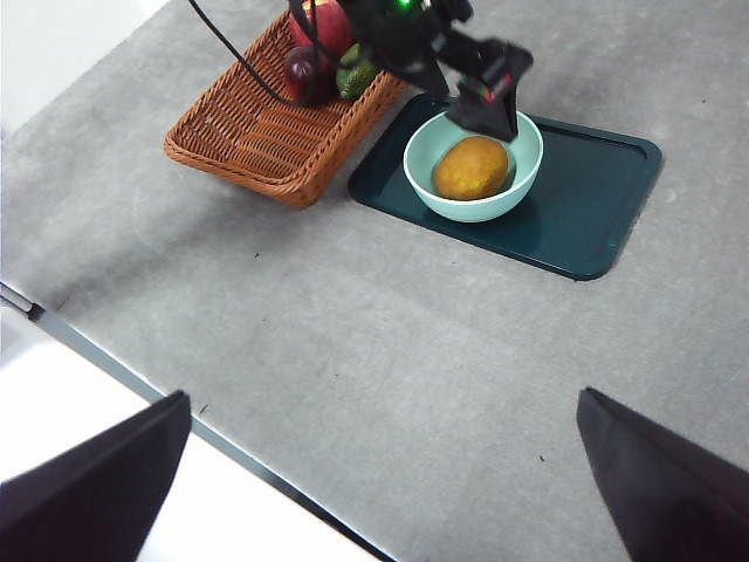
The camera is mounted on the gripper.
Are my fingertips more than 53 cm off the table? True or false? False.
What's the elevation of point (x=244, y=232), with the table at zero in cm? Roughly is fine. 0
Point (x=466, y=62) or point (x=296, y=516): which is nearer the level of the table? point (x=296, y=516)
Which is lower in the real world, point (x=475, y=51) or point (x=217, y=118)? point (x=217, y=118)
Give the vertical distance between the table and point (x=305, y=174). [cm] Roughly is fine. 6
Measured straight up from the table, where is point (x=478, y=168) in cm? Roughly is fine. 5
